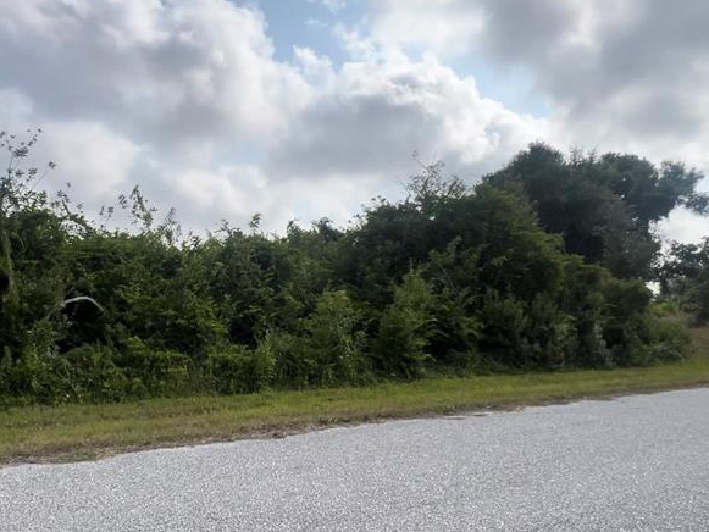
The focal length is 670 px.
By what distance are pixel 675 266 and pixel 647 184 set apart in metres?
10.8

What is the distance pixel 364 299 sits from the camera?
59.4ft

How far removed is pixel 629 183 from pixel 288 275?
38.1 m

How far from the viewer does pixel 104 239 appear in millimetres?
14239

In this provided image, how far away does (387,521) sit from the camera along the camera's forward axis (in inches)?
180

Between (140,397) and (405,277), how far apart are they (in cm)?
844

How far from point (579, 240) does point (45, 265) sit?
24860 millimetres

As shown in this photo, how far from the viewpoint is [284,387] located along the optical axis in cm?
1260

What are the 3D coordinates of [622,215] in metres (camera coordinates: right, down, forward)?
(12.68, -2.34, 32.30)

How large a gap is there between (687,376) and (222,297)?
444 inches

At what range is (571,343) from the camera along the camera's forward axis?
731 inches

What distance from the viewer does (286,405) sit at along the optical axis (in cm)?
1030

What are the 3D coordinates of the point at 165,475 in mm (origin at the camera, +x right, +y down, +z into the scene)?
(-1688, 1868, 5786)

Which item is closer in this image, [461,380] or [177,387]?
[177,387]

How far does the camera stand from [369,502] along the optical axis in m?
5.03

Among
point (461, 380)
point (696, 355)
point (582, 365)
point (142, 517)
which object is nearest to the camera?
point (142, 517)

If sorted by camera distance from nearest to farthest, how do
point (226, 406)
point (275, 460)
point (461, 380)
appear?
1. point (275, 460)
2. point (226, 406)
3. point (461, 380)

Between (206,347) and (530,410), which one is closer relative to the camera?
(530,410)

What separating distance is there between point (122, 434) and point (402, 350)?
337 inches

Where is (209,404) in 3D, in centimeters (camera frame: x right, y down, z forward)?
(-228, 218, 1027)

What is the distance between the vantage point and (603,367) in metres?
18.8

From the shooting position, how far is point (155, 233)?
15.3 m
